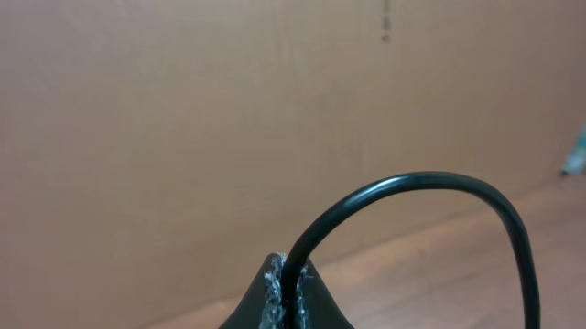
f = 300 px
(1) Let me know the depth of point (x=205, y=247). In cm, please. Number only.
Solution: 63.7
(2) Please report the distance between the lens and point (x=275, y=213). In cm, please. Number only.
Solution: 64.7
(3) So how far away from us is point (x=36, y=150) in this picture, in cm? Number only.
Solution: 46.0
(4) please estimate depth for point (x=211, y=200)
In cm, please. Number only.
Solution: 58.6
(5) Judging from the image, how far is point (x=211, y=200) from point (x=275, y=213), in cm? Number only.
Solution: 14.1
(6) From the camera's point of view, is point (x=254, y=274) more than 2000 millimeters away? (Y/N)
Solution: N
